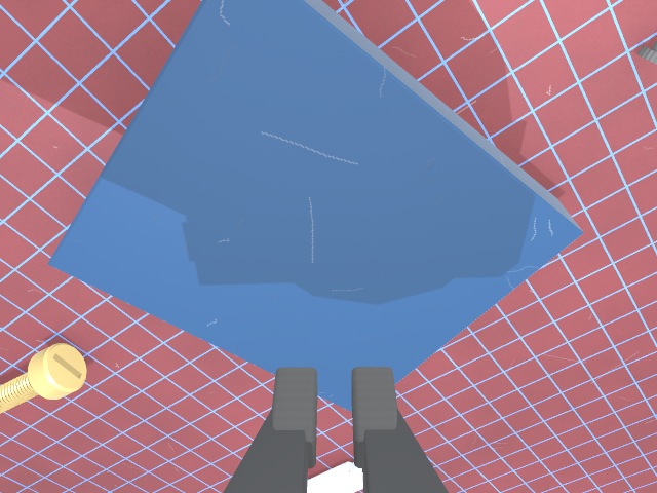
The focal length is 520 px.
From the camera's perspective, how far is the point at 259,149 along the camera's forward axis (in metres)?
0.13

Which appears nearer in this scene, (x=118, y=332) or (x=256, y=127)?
(x=256, y=127)

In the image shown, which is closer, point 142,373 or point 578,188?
point 578,188

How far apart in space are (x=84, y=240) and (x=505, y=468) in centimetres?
21.9

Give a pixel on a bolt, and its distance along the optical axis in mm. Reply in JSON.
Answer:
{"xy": [46, 377], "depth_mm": 182}

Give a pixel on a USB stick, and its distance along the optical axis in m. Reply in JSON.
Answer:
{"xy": [337, 480], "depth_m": 0.240}

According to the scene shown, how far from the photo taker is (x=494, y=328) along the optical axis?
7.81 inches

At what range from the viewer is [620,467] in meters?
0.26

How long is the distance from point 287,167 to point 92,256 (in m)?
0.06

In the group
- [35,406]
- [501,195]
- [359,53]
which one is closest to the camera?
[359,53]

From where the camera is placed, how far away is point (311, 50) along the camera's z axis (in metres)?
0.12

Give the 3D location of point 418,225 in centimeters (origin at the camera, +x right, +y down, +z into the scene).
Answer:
(2.5, -0.6, 14.5)

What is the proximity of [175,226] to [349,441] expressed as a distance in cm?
14.3

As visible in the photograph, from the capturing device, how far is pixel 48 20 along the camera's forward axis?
5.20 inches

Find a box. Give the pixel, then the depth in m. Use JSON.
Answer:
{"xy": [307, 201], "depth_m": 0.140}

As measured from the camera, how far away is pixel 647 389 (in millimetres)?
222

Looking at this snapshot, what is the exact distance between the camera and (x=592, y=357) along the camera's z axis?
0.687 ft

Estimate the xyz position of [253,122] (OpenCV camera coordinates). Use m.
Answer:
(-0.018, -0.030, 0.127)

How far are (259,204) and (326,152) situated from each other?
24 millimetres

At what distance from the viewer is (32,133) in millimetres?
149
